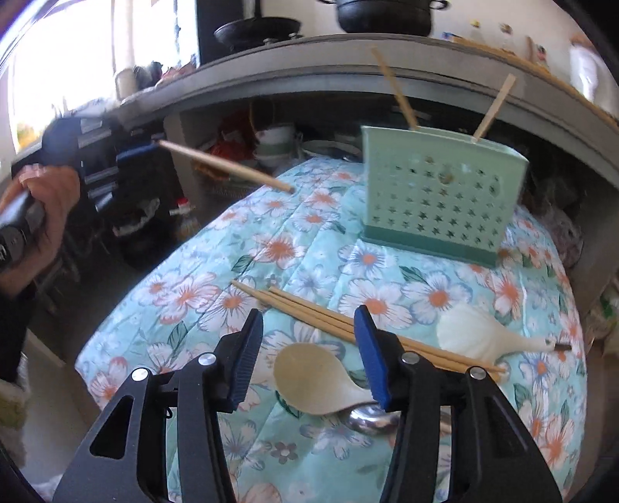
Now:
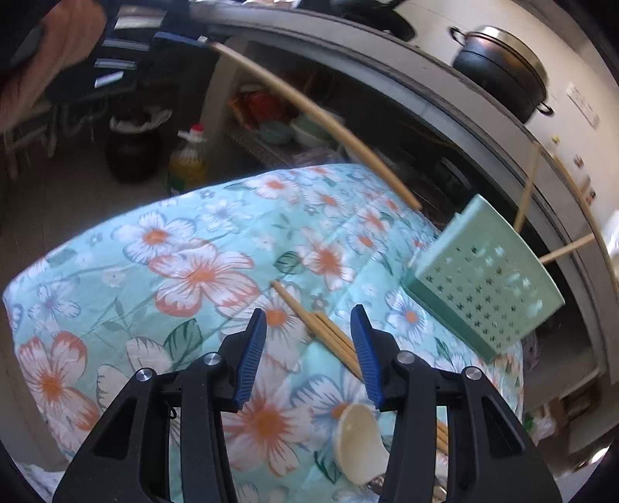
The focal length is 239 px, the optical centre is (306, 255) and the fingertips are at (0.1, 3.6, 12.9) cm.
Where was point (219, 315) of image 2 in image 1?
[197, 314]
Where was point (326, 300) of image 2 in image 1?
[279, 277]
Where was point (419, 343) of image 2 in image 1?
[379, 278]
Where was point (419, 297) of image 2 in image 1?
[379, 239]
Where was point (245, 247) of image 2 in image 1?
[210, 267]
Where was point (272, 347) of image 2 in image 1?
[232, 321]
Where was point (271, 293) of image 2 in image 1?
[230, 288]
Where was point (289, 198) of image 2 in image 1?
[240, 220]
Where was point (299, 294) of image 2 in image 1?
[253, 281]
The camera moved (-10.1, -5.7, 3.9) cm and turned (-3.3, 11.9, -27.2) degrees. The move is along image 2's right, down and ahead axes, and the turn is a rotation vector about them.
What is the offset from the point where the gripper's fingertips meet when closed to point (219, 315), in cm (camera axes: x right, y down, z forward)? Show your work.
Match in image 1: (197, 314)
Lens distortion: too large to triangulate
Depth: about 14.3 cm
Right of the camera: about -5.6 cm
Down from the camera: about 3.9 cm
From the fingertips = (right, down, depth) - fingertips = (-5.6, 3.9, 14.3) - (0.1, 3.6, 12.9) = (-5.7, 0.3, 1.4) cm
Would closing now pinch that exact spot? no
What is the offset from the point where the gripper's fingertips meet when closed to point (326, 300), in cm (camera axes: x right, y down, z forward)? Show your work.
Match in image 1: (279, 277)
Lens distortion: small
Without the rotation = (279, 277) rotated by (3.3, -11.9, 27.2) degrees = (224, 237)
Disparity in x = 224 - 326 = -102 px
Pixels from centre = 224 - 306 = -82 px
Depth = (focal length * move right - pixels from centre * move ahead) / disparity = (239 * (-10.1) - (-82) * 3.9) / (-102) = (-2413.9 - (-319.8)) / (-102) = -2094.1 / (-102) = 20.5 cm
Right of the camera = (x - centre x) * depth / focal length = (326 - 306) * 20.5 / 239 = 1.7 cm
Down from the camera = (y - centre y) * depth / focal length = (300 - 255) * 20.5 / 239 = 3.9 cm
From the fingertips = (right, down, depth) - fingertips = (1.7, 3.9, 20.5) - (0.1, 3.6, 12.9) = (1.6, 0.3, 7.6) cm
Would closing now pinch that exact spot? no
